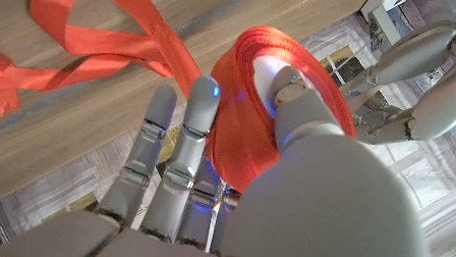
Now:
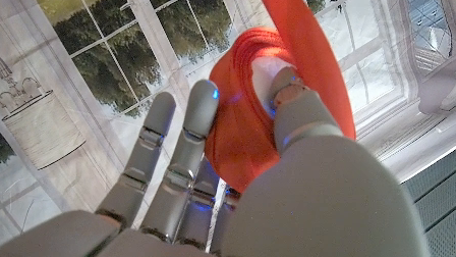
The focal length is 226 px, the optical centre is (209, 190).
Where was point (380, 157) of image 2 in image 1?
out of view
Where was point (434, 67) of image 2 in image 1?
out of view
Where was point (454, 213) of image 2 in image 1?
out of view
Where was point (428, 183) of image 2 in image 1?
out of view
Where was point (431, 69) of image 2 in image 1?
out of view
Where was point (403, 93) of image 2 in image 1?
out of view
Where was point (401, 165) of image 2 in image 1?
out of view
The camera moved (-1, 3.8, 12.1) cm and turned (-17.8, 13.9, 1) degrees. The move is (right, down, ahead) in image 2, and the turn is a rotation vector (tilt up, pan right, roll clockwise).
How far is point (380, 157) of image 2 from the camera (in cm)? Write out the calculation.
Match in image 1: out of view, so can't triangulate
Depth ≈ 66.7 cm
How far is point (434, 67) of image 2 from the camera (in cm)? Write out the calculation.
Match in image 1: out of view, so can't triangulate
Depth ≈ 65.7 cm
